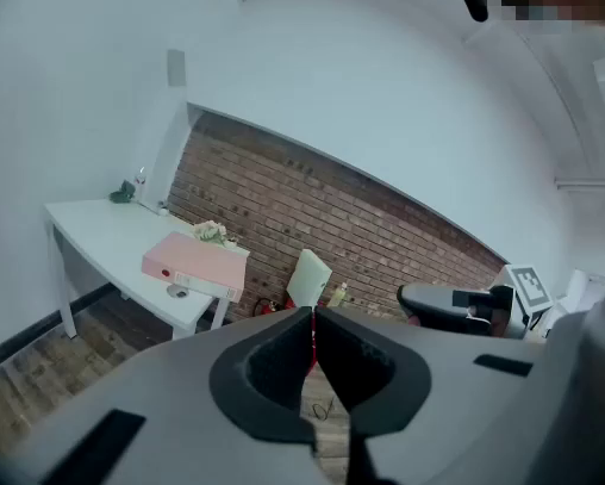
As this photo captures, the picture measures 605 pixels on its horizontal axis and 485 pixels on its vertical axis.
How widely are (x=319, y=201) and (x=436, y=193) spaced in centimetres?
79.1

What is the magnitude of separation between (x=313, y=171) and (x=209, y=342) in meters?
1.138

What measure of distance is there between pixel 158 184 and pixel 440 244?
6.921 ft

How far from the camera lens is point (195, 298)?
1.624 feet

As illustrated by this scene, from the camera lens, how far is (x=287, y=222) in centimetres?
115.9

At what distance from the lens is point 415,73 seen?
0.744 m

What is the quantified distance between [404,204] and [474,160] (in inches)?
25.70

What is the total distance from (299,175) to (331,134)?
32.6 cm

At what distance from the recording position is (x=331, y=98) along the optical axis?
0.829 meters

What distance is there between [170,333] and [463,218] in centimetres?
173.4

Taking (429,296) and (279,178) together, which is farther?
(279,178)

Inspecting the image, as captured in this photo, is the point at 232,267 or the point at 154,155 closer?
the point at 232,267

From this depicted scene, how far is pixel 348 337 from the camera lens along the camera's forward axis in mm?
79

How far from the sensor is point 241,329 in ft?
0.266

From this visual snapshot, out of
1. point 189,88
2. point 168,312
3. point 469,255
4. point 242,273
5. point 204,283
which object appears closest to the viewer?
point 168,312

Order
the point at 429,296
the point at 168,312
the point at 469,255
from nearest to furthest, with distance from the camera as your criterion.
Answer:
the point at 429,296 → the point at 168,312 → the point at 469,255

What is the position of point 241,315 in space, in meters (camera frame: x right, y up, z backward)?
(-0.471, -0.563, -1.331)

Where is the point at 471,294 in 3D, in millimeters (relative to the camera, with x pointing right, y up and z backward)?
(165, -57, -136)

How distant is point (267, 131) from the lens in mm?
926

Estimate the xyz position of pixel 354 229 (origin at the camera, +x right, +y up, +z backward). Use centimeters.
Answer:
(35.0, 8.6, -118.5)

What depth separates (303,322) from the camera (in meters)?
0.098

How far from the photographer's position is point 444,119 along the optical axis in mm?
826

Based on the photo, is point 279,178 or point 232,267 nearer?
point 232,267
